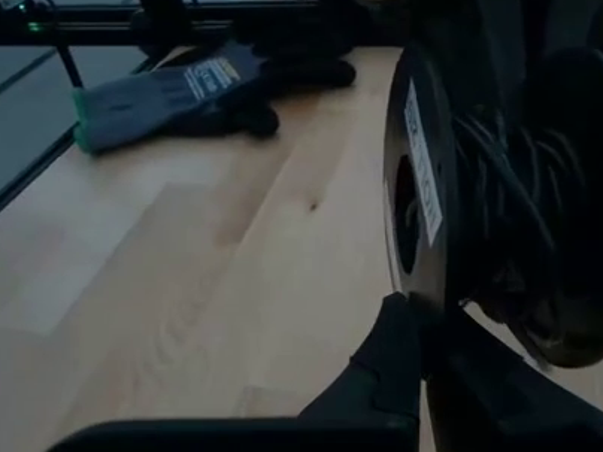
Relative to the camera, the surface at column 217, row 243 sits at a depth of 33.3 cm.
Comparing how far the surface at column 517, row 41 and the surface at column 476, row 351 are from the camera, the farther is the surface at column 517, row 41.
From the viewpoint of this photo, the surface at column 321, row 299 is 28.1 cm away.
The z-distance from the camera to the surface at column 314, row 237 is 31.8 cm.
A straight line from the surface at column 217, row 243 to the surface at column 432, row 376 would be 26.1 cm long.
